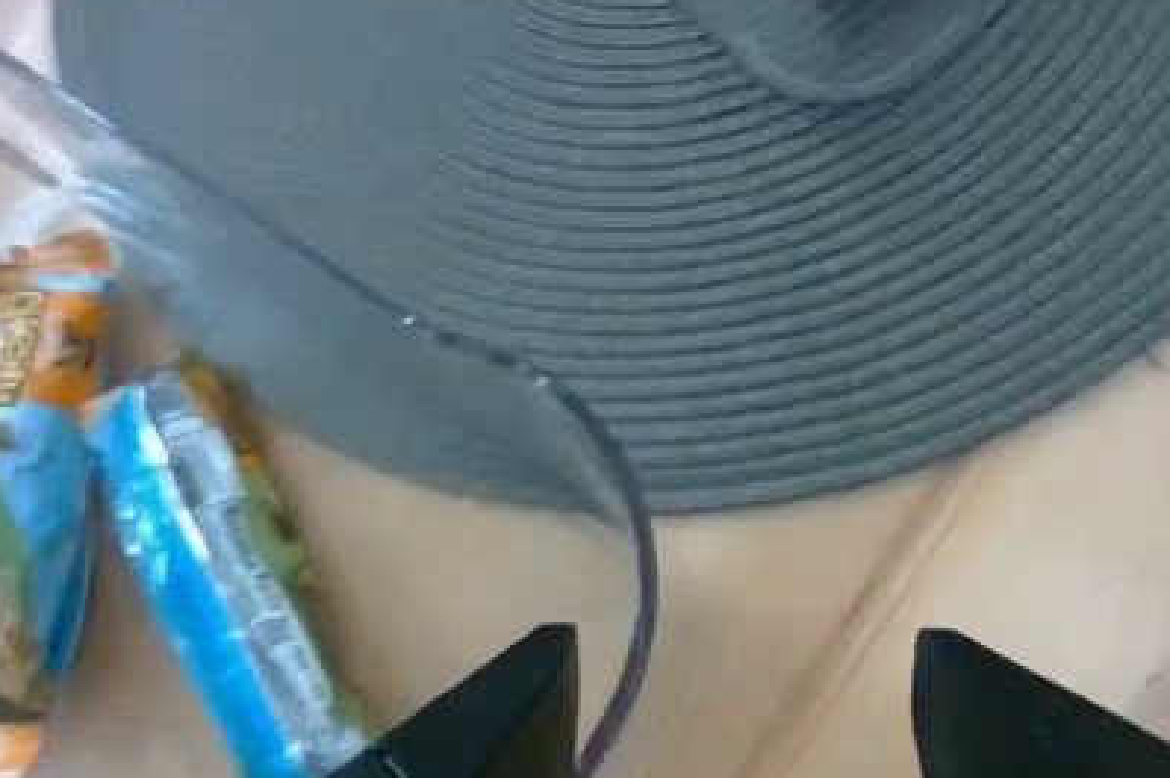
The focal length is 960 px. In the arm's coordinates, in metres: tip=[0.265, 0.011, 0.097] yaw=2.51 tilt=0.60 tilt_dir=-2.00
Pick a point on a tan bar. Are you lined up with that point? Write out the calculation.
Tan bar: at (4, 508)
Going straight down, the gripper lands at: (773, 695)
Error right in the picture ≈ -0.178 m
Error up in the picture ≈ 0.044 m
Picture right, in the arm's axes = (cos(yaw), sin(yaw)) = (cos(2.51), sin(2.51)) = (-0.807, 0.590)
Picture up, in the arm's axes = (-sin(yaw), cos(yaw)) = (-0.590, -0.807)
Move = error right × picture right + error up × picture up = -0.178 × (-0.807, 0.590) + 0.044 × (-0.590, -0.807) = (0.118, -0.141) m
New position = tip + move = (0.265, 0.011) + (0.118, -0.141) = (0.383, -0.130) m
Length of the move = √(0.118² + (-0.141)²) = 0.184 m
Lined up (within 0.02 m)? 0.184 ≥ 0.02, so no
